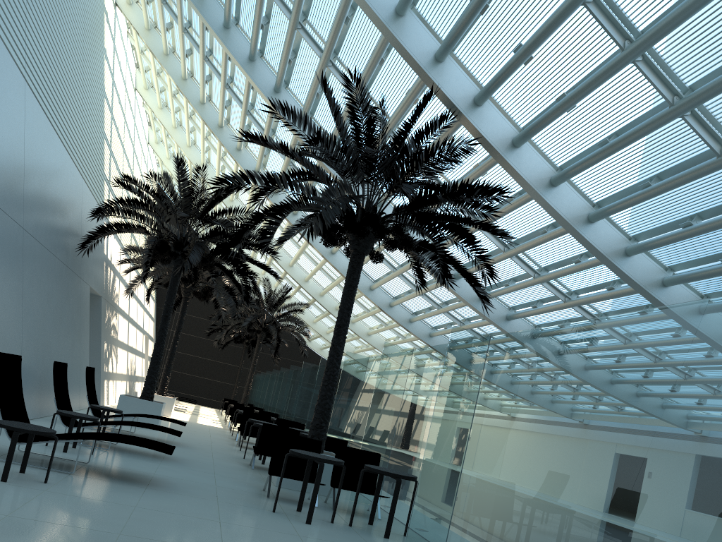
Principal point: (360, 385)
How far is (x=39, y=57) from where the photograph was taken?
1130 cm

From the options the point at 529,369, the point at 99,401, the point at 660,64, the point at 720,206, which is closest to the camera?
the point at 529,369

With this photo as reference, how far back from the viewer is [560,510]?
208 inches

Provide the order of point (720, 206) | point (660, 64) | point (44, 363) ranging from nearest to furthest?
point (660, 64) < point (720, 206) < point (44, 363)

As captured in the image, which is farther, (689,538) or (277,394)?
(277,394)

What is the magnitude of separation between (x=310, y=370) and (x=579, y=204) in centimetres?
958

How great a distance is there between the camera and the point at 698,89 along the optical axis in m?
7.58

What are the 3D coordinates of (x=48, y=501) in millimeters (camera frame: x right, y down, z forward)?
(-2744, 1016, 5394)

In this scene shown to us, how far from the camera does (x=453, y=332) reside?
7.31 metres

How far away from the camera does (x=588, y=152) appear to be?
1015cm

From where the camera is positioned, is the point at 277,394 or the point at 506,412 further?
the point at 277,394

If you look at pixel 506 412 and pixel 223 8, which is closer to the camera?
pixel 506 412

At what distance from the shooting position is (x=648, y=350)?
184 inches

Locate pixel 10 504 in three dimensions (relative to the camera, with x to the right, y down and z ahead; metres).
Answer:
(-2.86, 0.97, 5.01)

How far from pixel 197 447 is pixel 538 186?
328 inches

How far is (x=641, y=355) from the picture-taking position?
4.75m

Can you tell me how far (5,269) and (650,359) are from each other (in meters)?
9.28

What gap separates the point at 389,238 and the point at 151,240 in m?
6.59

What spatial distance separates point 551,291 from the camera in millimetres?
14353

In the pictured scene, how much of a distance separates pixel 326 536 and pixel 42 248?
28.6ft

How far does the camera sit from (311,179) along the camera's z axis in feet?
35.4

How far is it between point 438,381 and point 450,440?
1.62 m

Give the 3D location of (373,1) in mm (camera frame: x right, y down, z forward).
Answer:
(201, -6258, 10016)
